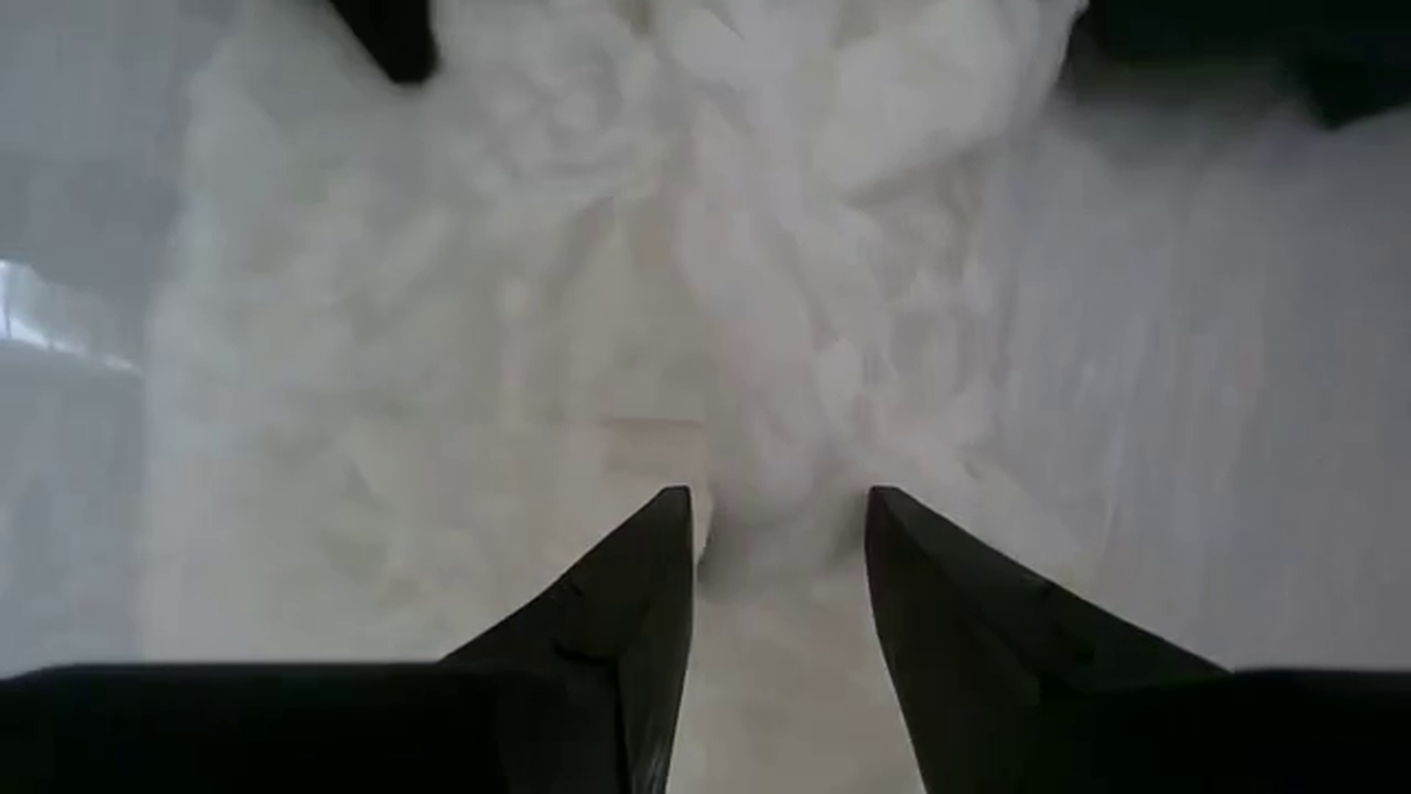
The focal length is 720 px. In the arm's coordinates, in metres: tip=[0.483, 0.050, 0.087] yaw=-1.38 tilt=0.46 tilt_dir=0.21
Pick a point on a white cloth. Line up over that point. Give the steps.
White cloth: pixel (770, 398)
Where the gripper would land: (754, 500)
Error right in the image ≈ 0.004 m
Error up in the image ≈ 0.025 m
Image right, in the arm's axes = (cos(yaw), sin(yaw)) = (cos(-1.38), sin(-1.38)) = (0.190, -0.982)
Image up, in the arm's axes = (-sin(yaw), cos(yaw)) = (0.982, 0.190)
Move = error right × image right + error up × image up = 0.004 × (0.190, -0.982) + 0.025 × (0.982, 0.190) = (0.025, 0.001) m
Target = tip + move = (0.483, 0.050) + (0.025, 0.001) = (0.508, 0.051) m
Length of the move = √(0.025² + 0.001²) = 0.025 m
Already lined up (within 0.02 m)? 0.025 ≥ 0.02, so no
